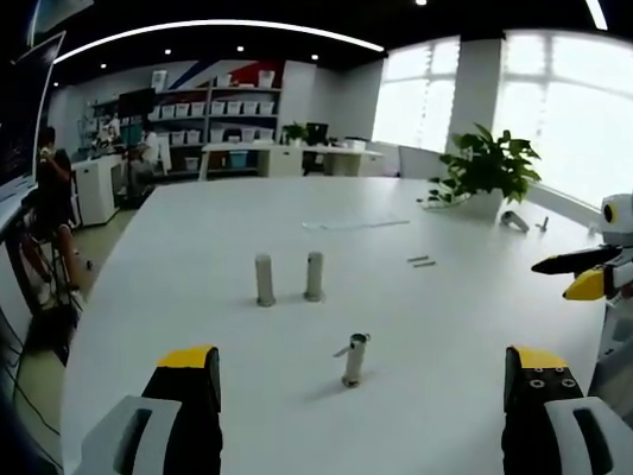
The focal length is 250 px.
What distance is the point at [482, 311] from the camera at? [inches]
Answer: About 12.1 in.
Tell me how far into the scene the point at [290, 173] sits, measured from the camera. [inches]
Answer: About 114.4 in.
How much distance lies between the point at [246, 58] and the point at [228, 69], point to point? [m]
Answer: About 0.445 m.
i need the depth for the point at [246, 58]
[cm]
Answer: About 428.9 cm.
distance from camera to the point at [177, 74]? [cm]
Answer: About 389.3 cm.
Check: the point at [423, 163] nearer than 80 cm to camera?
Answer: No.
